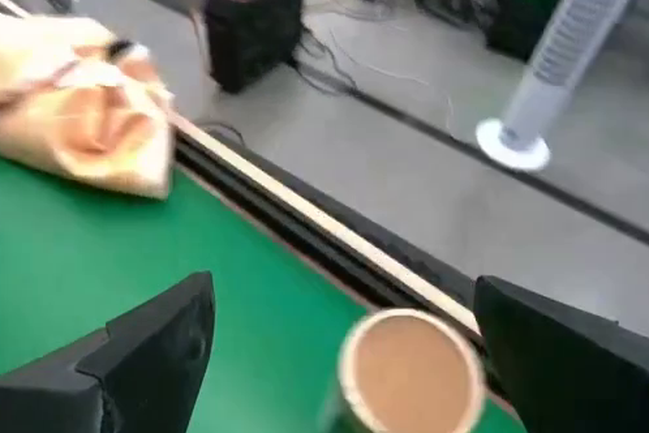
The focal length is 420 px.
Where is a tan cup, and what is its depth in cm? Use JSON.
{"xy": [409, 376], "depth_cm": 17.8}
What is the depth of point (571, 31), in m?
1.375
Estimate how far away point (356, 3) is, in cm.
256.3
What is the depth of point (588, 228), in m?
1.552
